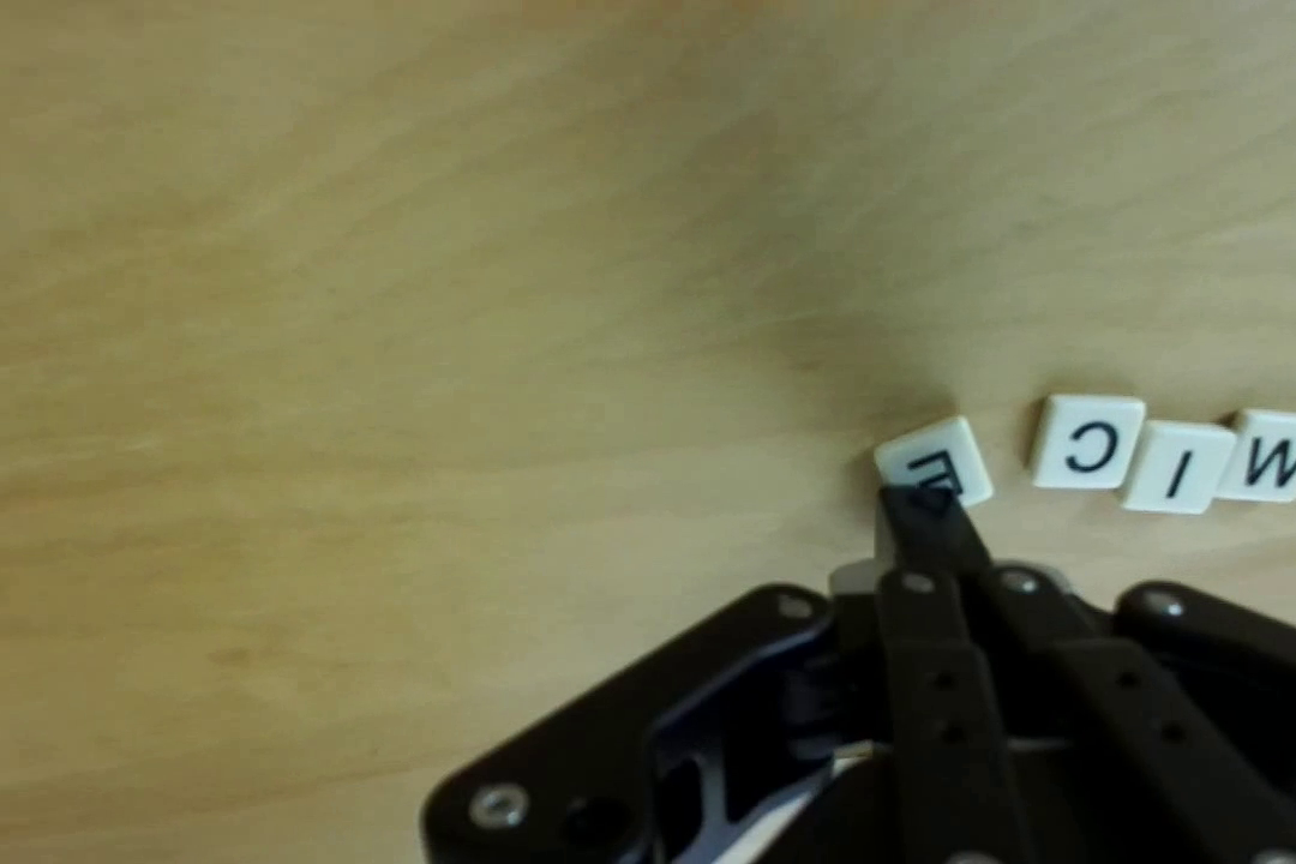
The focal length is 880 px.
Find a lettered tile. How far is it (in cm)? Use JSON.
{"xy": [1091, 424], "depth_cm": 16.5}
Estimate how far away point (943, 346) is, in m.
0.159
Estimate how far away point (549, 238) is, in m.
0.142
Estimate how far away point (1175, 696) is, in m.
0.095
